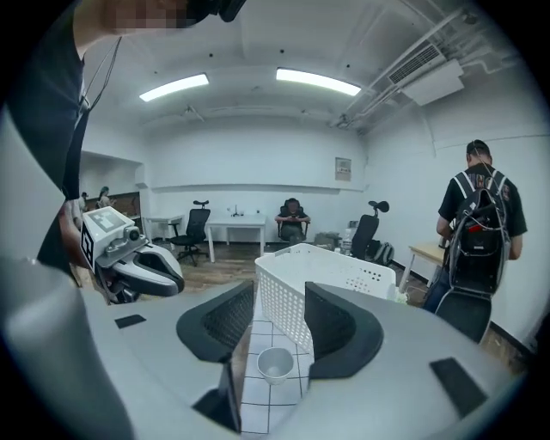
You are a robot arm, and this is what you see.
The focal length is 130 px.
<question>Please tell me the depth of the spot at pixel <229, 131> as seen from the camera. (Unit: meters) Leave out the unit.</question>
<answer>2.56</answer>
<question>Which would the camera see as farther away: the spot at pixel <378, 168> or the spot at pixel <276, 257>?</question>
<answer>spot at pixel <378, 168></answer>
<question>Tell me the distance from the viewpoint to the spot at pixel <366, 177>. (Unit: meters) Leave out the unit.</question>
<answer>2.82</answer>
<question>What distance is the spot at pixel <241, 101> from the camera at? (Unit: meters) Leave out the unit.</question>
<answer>2.11</answer>
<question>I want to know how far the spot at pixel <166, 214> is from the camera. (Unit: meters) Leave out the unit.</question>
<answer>2.81</answer>
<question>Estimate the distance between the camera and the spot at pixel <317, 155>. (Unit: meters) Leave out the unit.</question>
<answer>2.76</answer>
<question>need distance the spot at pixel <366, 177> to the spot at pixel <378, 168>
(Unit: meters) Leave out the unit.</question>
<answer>0.43</answer>
